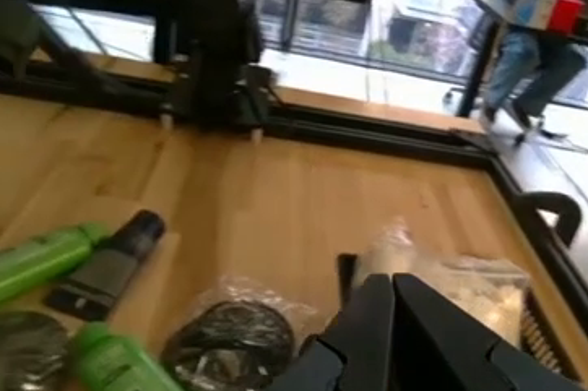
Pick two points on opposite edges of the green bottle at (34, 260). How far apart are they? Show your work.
Actual size ~ 3.1 cm
Edge pixels: (27, 242), (43, 281)
Apparent size = sqrt((43 - 27)**2 + (281 - 242)**2) = 42 px
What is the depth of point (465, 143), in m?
0.742
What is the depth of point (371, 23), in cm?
346.1
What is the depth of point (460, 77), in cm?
359.7
